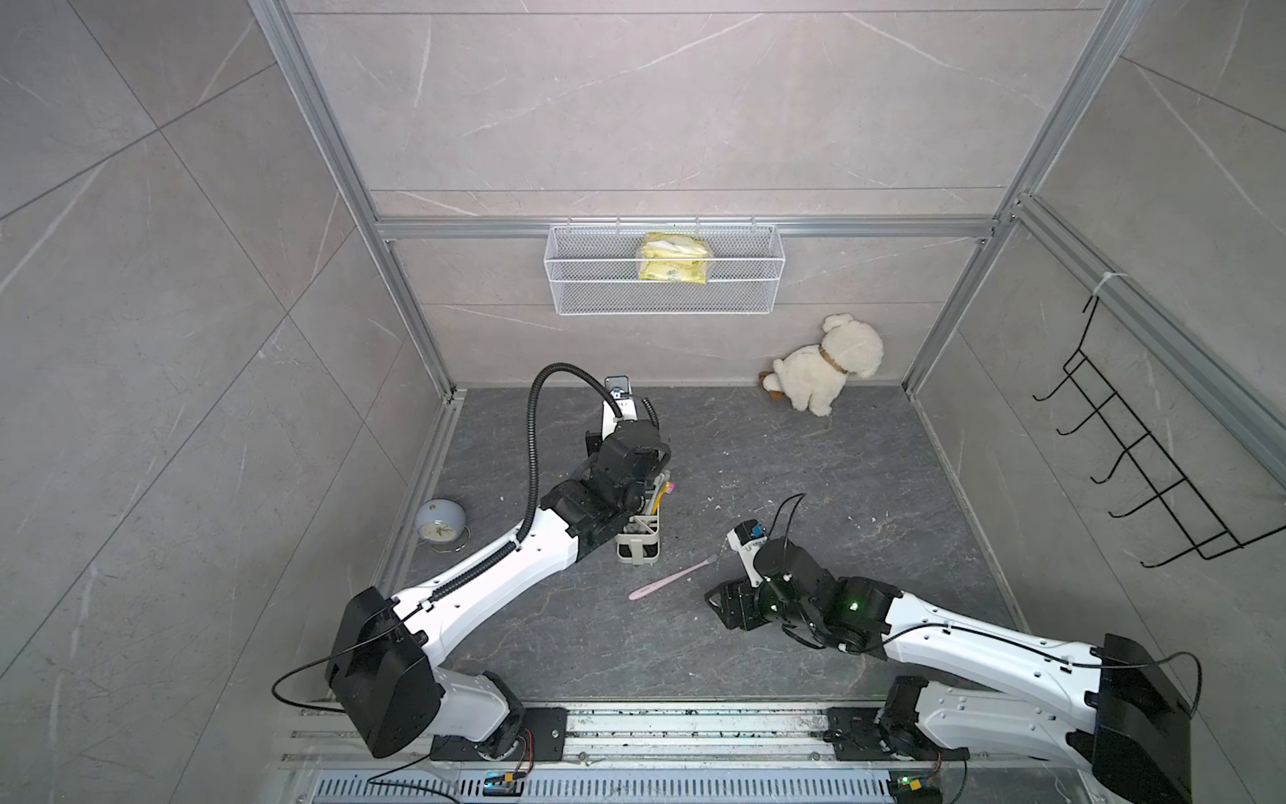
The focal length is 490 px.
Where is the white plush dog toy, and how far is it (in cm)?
(812, 378), 111.6 cm
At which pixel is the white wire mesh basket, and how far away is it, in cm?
(618, 269), 91.7 cm
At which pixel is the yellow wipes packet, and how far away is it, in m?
(667, 256), 0.895 m
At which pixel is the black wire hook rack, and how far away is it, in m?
(1080, 357), 0.775 m
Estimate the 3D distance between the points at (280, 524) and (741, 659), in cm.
75.9
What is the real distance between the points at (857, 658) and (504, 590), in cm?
64.3
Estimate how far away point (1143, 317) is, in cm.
65.9
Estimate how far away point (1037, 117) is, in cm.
80.6
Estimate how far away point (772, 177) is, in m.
0.88
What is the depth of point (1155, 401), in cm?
67.8
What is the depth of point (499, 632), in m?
0.86
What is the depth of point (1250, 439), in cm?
53.9
